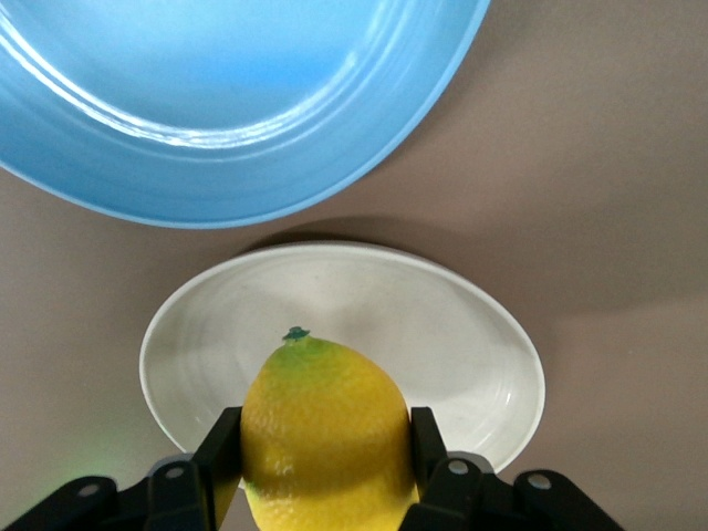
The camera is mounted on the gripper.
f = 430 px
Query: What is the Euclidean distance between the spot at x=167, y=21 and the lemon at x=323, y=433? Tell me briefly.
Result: Roughly 5.2 inches in a straight line.
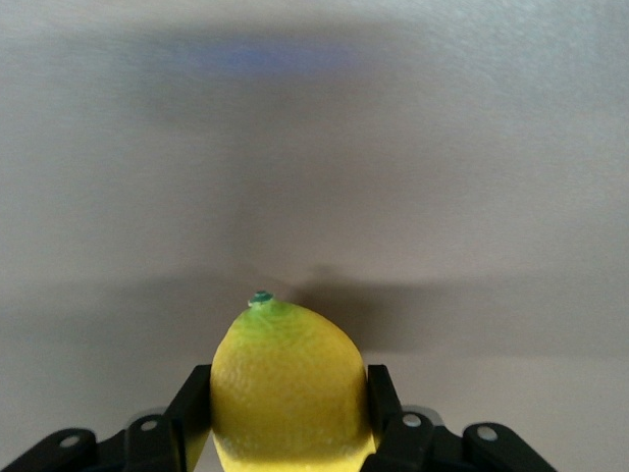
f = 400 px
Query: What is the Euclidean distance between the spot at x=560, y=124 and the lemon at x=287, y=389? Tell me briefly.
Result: Roughly 4.8 inches in a straight line.
